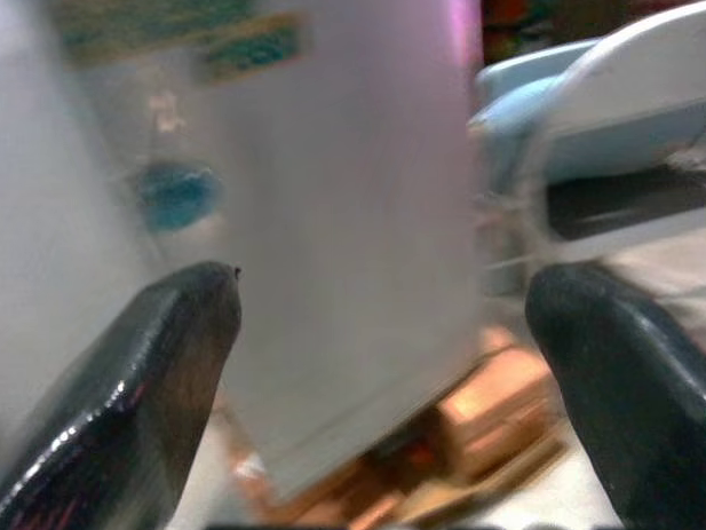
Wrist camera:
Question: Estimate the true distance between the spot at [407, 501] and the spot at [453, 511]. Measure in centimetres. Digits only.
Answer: 8.1

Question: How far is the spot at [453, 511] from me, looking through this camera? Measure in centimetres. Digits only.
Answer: 82.0

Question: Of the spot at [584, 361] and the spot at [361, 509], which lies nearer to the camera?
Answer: spot at [584, 361]

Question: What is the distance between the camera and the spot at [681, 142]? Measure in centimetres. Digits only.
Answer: 78.6

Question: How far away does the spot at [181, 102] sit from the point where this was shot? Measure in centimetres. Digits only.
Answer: 43.2

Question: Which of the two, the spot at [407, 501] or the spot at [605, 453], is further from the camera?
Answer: spot at [407, 501]

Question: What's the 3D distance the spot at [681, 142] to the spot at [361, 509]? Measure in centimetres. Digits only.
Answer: 84.1

